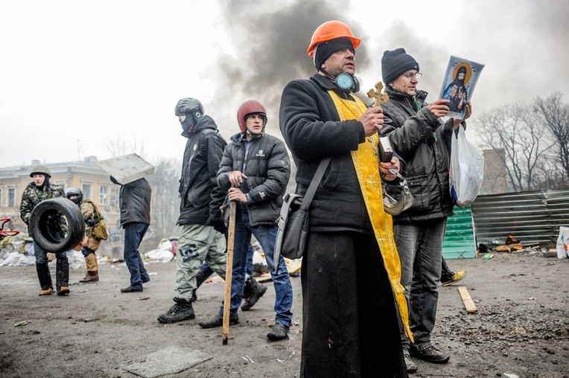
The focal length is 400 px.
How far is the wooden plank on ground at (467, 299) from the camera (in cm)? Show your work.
Endpoints: (460, 286), (473, 313)
Real size ≈ 35.0 cm
Apparent size = √((473 - 460)² + (313 - 286)²) = 30 px
Distance = focal length · real size / apparent size = 400 · 35.0 / 30 = 466.7 cm
